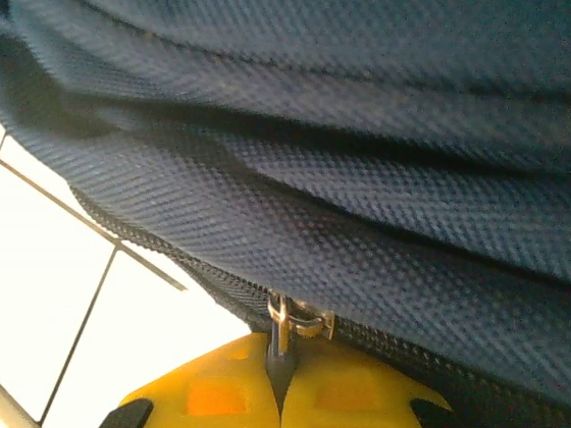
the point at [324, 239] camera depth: 2.3 in
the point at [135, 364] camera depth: 6.8 in
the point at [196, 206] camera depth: 2.4 in
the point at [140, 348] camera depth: 6.7 in
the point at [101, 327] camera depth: 7.1 in
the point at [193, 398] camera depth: 2.7 in
